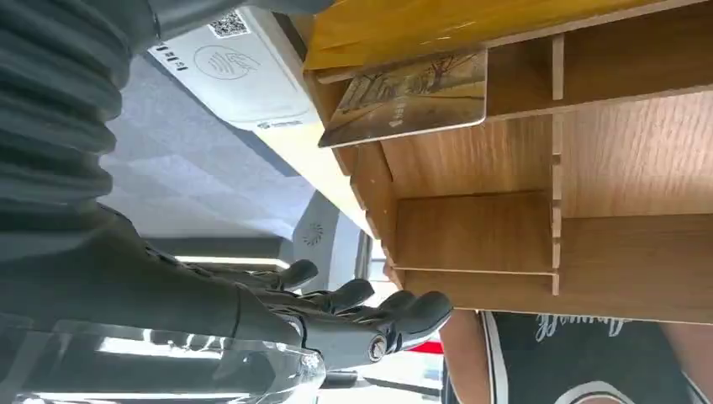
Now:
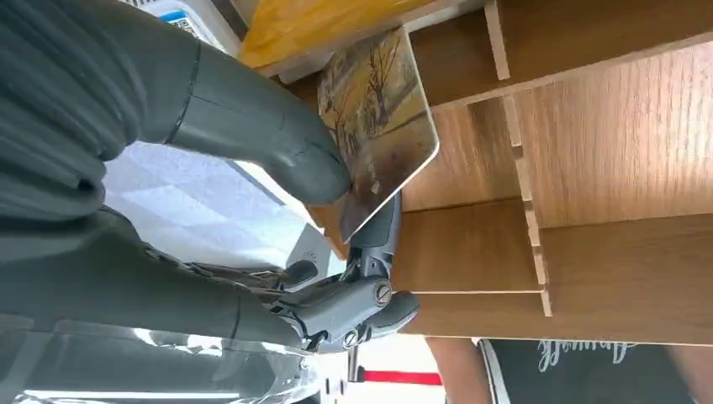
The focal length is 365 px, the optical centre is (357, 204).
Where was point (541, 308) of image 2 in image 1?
[550, 288]
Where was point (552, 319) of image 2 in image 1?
[559, 297]
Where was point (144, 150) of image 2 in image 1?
[151, 117]
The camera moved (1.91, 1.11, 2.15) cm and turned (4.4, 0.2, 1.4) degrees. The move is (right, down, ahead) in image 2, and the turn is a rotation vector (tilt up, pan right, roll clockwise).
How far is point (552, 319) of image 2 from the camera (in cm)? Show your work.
Match in image 1: (559, 297)
Lens distortion: small
Without the rotation = (559, 297) rotated by (-4.4, -0.2, -1.4) degrees = (564, 322)
Disparity in x = 564 - 552 = 12 px
Pixels from centre = 564 - 357 = 207 px
Depth = (focal length * move right - pixels from centre * move ahead) / disparity = (365 * 1.91 - 207 * 2.15) / 12 = (697.15 - 445.05) / 12 = 252.1 / 12 = 21.0 cm
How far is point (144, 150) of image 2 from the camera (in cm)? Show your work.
Match in image 1: (151, 117)
Lens distortion: small
Without the rotation = (151, 117) rotated by (-4.4, -0.2, -1.4) degrees = (151, 151)
Disparity in x = 151 - 144 = 7 px, too small to triangulate
Depth by eye ≈ 179.5 cm
